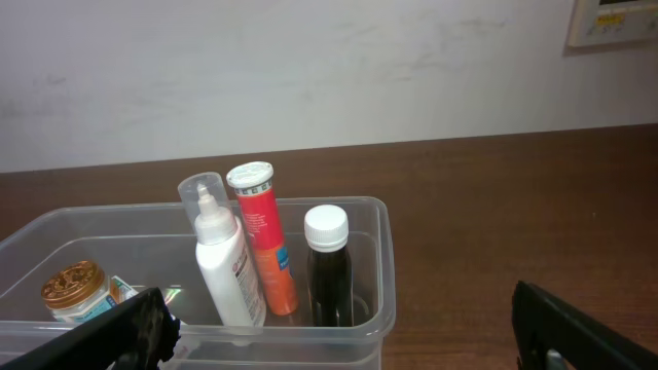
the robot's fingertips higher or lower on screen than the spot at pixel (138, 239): lower
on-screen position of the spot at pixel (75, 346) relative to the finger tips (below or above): below
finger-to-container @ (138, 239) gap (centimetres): 28.9
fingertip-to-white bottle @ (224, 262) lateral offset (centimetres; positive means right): -7.1
